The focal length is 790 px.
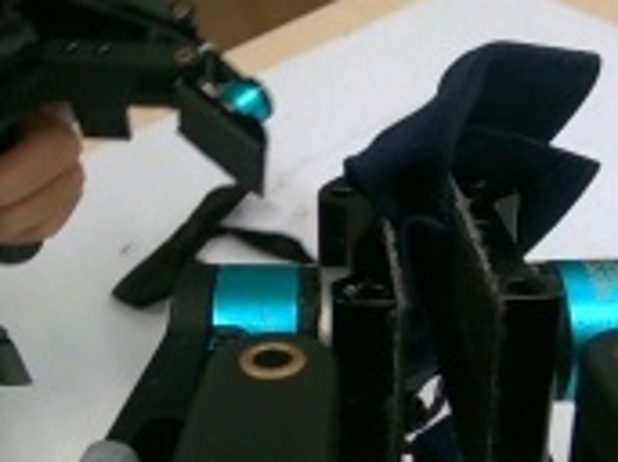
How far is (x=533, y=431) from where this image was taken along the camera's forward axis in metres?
0.085

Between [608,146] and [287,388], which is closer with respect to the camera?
[287,388]

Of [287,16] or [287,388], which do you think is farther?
[287,16]

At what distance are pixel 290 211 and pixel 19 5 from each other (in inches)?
9.46

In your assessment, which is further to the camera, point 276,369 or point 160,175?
point 160,175

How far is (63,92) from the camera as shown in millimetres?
245

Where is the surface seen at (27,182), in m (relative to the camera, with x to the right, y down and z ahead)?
(-0.096, -0.017, 0.271)

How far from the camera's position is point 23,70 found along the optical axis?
241mm

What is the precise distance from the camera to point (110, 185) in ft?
1.754

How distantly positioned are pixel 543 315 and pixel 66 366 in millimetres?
369

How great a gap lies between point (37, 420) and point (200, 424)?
358mm

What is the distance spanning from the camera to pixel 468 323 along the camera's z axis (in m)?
0.090

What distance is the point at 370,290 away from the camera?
0.287 ft

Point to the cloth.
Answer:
(475, 124)

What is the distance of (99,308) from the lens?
1.444 ft

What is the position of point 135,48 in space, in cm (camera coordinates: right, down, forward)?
(-5.4, -5.7, 24.3)

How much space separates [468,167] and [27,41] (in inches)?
6.54

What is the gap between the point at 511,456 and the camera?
0.086m
